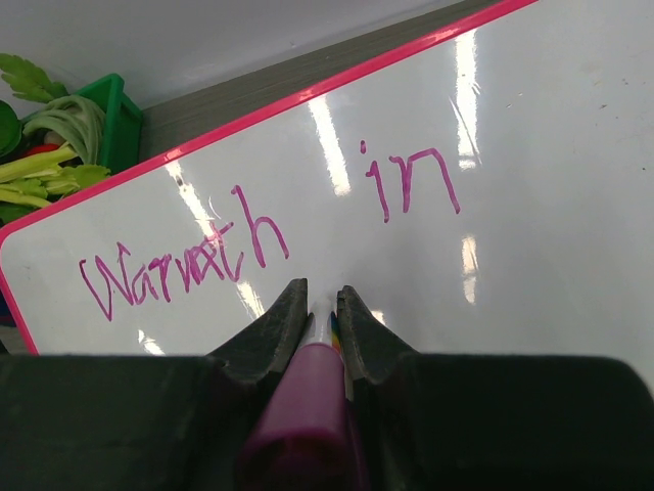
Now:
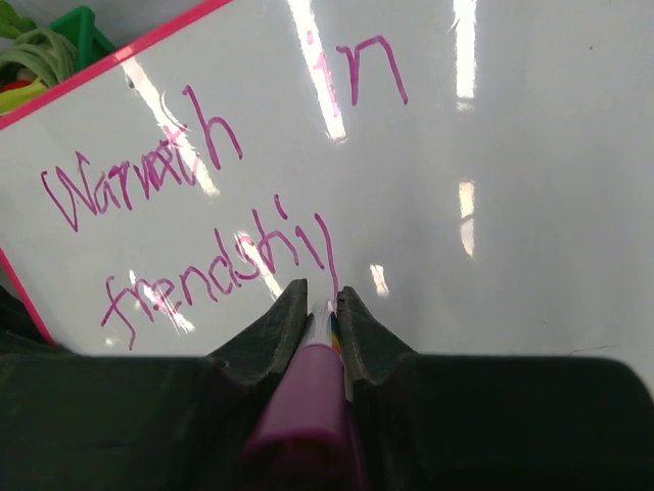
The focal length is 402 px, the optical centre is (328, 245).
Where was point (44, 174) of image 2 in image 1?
[82, 262]
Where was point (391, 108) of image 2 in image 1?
[444, 217]
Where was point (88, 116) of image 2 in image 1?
[133, 209]
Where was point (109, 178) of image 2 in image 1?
[149, 270]
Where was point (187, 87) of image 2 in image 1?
[236, 187]
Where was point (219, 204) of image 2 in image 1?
[262, 301]
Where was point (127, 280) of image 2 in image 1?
hidden
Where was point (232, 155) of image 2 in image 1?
[278, 255]
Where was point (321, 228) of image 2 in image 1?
hidden
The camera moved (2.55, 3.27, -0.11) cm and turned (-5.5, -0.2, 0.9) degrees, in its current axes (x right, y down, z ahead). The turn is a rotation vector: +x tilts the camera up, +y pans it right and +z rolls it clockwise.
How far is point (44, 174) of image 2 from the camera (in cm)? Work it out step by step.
Match in image 1: (82, 262)
Lens distortion: small
With the camera's turn undone = (82, 262) rotated by (5.5, 0.2, -0.9) degrees = (84, 227)
Parallax in y = 227 − 174 = 53 px
Pixels from centre = 227 − 245 = -18 px
Depth = (focal length × move down − pixels from centre × move ahead) / parallax = (402 × 3.27 − (-18) × (-0.11)) / 53 = (1314.54 − 1.98) / 53 = 1312.56 / 53 = 24.8 cm
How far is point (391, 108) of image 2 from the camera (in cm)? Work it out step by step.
Match in image 1: (444, 217)
Lens distortion: small
With the camera's turn undone = (444, 217) rotated by (5.5, 0.2, -0.9) degrees = (446, 176)
Parallax in y = 176 − 108 = 68 px
Pixels from centre = 176 − 245 = -69 px
Depth = (focal length × move down − pixels from centre × move ahead) / parallax = (402 × 3.27 − (-69) × (-0.11)) / 68 = (1314.54 − 7.59) / 68 = 1306.95 / 68 = 19.2 cm
